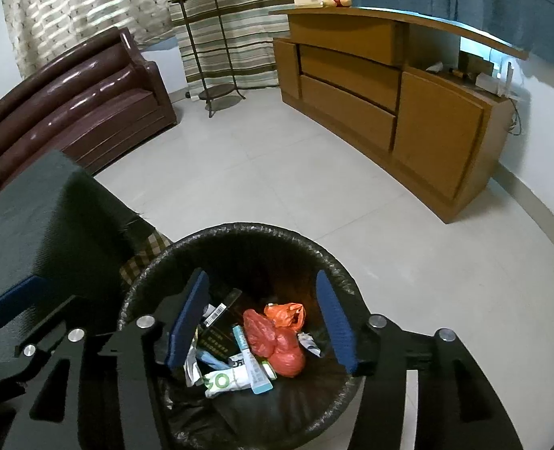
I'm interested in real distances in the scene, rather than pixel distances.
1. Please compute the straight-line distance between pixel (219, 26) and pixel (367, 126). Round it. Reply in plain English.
I'd say 1.35 meters.
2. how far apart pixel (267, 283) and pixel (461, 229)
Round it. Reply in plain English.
~0.84 meters
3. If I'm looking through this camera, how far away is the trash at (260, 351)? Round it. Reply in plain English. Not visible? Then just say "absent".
0.26 meters from the camera.
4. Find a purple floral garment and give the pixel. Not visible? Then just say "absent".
absent
